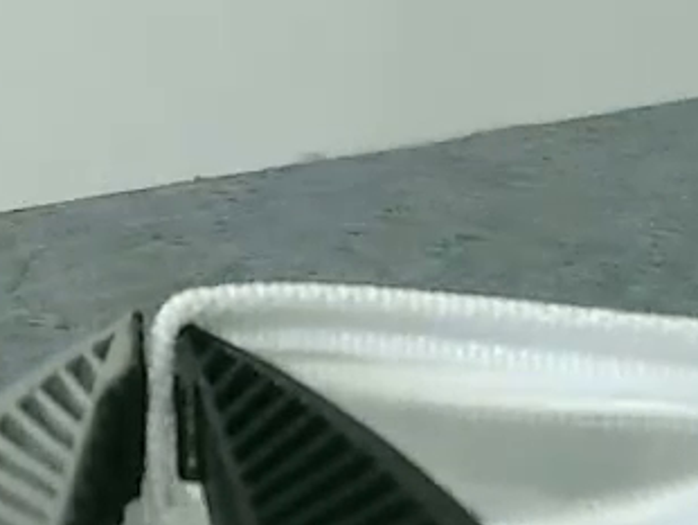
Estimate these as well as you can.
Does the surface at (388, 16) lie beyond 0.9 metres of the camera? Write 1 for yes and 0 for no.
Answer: 0
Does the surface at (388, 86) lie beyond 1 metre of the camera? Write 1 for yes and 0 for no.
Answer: 0
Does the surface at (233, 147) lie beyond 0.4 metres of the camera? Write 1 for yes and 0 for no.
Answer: 1
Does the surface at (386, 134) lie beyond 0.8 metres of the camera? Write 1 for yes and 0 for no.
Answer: 0
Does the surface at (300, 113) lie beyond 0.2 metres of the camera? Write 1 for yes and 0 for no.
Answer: 1
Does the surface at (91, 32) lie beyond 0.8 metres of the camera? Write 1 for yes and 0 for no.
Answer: 0
